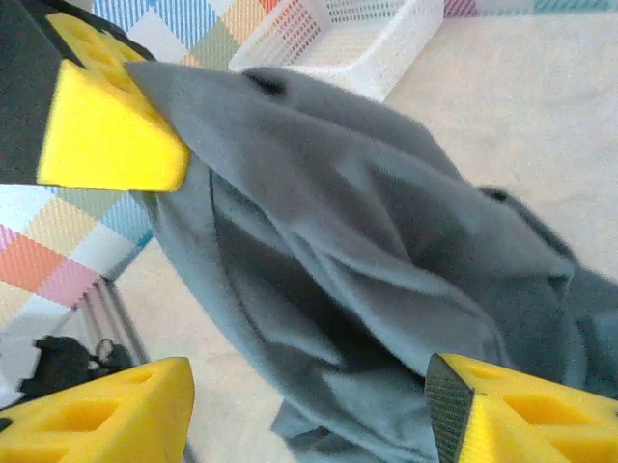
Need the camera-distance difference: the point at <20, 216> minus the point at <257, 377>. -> 201mm
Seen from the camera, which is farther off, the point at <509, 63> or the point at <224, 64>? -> the point at <224, 64>
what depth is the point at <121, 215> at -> 725mm
